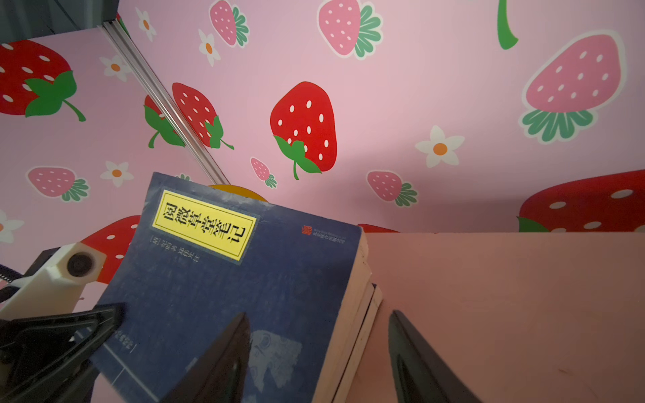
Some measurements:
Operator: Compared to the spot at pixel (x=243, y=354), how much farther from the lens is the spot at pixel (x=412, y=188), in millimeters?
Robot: 309 mm
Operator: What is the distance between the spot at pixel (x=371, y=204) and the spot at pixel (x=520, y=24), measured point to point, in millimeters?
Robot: 318 mm
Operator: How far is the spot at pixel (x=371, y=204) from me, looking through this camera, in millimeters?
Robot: 472 mm
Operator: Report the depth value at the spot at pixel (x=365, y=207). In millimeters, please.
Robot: 486 mm
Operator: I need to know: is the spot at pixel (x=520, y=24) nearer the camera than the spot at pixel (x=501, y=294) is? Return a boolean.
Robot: false
